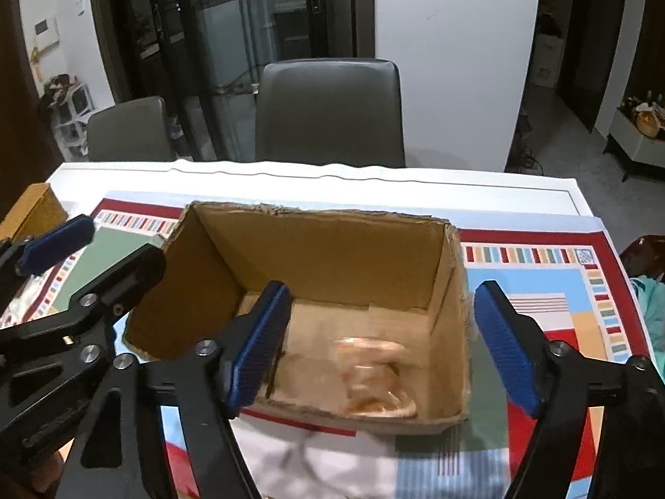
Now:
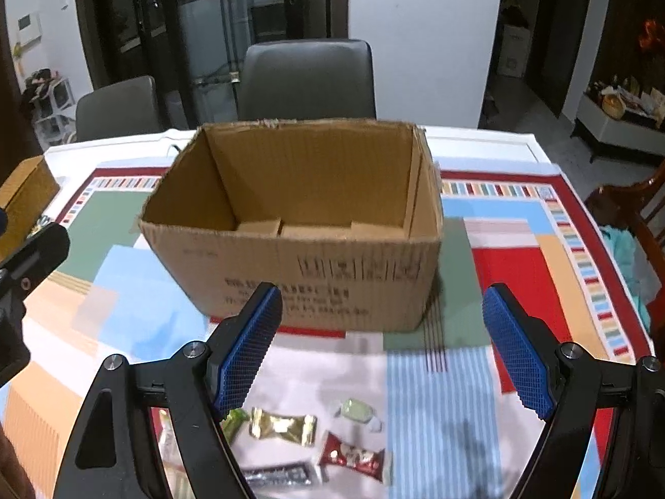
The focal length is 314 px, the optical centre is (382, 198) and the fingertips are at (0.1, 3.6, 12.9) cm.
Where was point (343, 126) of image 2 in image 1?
[356, 219]
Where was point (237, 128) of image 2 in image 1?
[230, 209]
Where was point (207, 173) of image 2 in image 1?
[203, 248]
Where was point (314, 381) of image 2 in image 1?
[321, 477]
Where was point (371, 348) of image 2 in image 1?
[382, 450]
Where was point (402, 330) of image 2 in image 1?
[417, 434]
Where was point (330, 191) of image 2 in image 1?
[344, 276]
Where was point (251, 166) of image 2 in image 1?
[253, 244]
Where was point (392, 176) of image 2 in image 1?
[416, 266]
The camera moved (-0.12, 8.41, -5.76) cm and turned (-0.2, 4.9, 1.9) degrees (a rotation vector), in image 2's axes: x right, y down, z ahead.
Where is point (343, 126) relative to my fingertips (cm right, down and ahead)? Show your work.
Match in image 1: (356, 219)
Lens distortion: small
Corrected for the turn = (356, 219) rotated by (0.2, -4.9, -1.9) degrees = (329, 219)
Shift in y = 219 - 126 = 93 px
Pixels from centre = 219 - 198 = 21 px
Depth = (focal length * move down - pixels from centre * move ahead) / shift = (314 * 8.41 - 21 * (-5.76)) / 93 = (2640.74 - (-120.96)) / 93 = 2761.7 / 93 = 29.7 cm
Right of the camera ≈ -3.8 cm
Down from the camera ≈ -7.0 cm
From the fingertips = (right, down, depth) - fingertips = (-3.8, -7.0, 29.7) - (0.1, 3.6, 12.9) = (-3.9, -10.6, 16.8) cm
Would the fingertips close on that exact spot? no
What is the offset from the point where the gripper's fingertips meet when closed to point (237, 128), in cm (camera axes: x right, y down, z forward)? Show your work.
Match in image 1: (230, 209)
Lens distortion: too large to triangulate
Depth ≈ 29.3 cm
Right of the camera ≈ -14.9 cm
Down from the camera ≈ -7.2 cm
From the fingertips = (right, down, depth) - fingertips = (-14.9, -7.2, 29.3) - (0.1, 3.6, 12.9) = (-15.0, -10.8, 16.4) cm
Would the fingertips close on that exact spot? no
